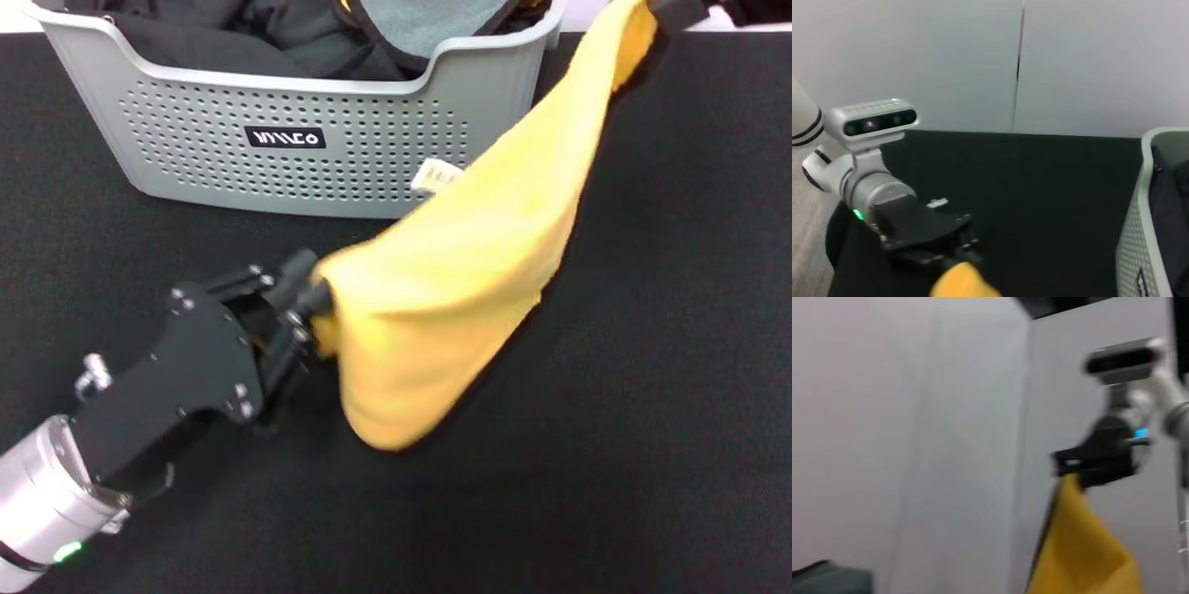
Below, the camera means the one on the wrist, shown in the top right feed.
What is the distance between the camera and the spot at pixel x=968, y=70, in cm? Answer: 76.1
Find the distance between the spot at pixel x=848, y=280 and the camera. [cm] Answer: 56.4
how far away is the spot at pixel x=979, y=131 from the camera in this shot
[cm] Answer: 83.9
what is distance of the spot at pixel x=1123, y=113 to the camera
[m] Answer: 0.812
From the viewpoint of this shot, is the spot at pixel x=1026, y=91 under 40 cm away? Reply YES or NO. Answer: NO
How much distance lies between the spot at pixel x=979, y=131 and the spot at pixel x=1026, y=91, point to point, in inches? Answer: 4.7
